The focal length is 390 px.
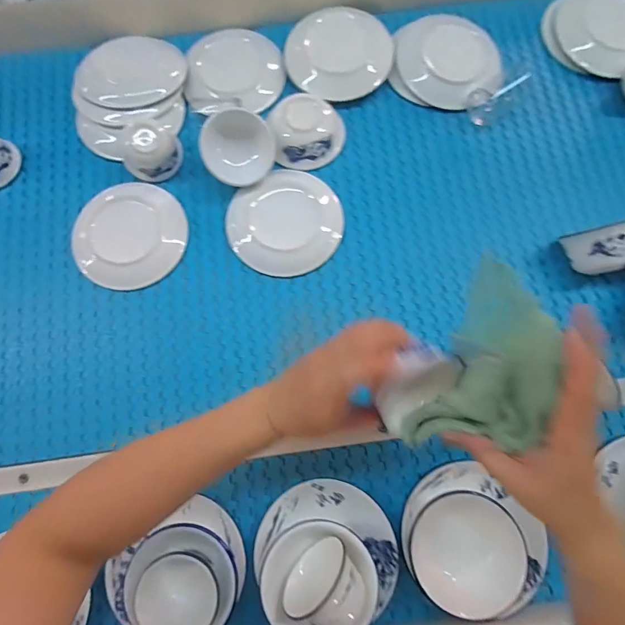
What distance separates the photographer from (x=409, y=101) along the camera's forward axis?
22.74 inches

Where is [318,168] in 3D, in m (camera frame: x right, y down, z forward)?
(0.008, -0.203, 0.545)

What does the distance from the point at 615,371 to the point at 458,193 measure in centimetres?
30.1

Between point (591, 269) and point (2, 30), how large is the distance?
2.926 ft

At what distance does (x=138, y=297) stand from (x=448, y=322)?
1.315 ft

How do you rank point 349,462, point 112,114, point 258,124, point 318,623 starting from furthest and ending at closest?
1. point 112,114
2. point 258,124
3. point 349,462
4. point 318,623

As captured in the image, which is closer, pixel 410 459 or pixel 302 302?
pixel 410 459

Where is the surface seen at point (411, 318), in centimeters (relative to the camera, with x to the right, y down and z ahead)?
(12.7, 0.8, 49.6)

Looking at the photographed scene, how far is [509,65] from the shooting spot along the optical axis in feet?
1.957

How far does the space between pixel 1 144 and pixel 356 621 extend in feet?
2.374

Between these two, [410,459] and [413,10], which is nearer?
[410,459]

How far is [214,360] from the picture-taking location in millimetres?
485

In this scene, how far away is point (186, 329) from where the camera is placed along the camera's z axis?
0.493 m

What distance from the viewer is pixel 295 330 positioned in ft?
1.628

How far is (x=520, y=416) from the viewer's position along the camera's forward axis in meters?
0.277

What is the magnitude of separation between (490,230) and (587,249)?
4.42 inches

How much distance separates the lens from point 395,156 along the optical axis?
1.817 feet

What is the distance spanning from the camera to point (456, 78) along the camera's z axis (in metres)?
0.568

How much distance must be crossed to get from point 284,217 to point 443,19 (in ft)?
1.264

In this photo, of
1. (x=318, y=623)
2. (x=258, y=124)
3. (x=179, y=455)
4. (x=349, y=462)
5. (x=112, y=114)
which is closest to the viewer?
(x=179, y=455)

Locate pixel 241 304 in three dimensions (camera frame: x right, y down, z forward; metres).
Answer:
(-0.092, -0.011, 0.499)

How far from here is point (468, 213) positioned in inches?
20.95

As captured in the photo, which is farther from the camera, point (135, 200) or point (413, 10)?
point (413, 10)
